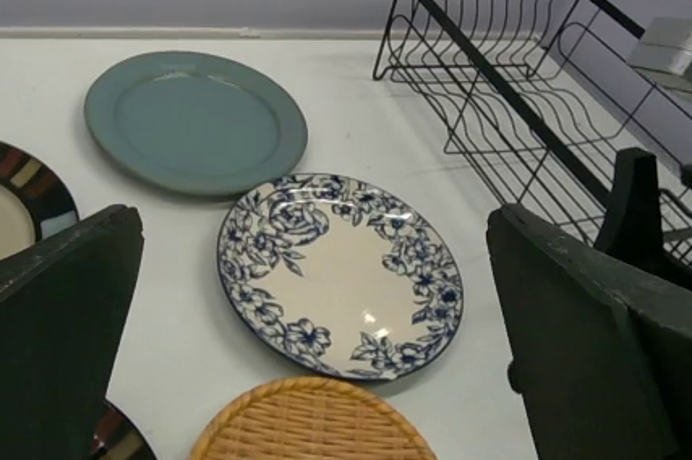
Q: In image coordinates, is the teal plate at column 198, row 123 located right or left of the rack at column 512, row 51?
A: Left
Q: For the floral plate at column 336, row 269, the stationary target, which direction must the rack at column 512, row 51 be moved horizontally in the image?
A: Left
Q: Looking at the picture, would you say the woven plate at column 307, row 447 is left or right of the teal plate at column 198, row 123?
A: Right
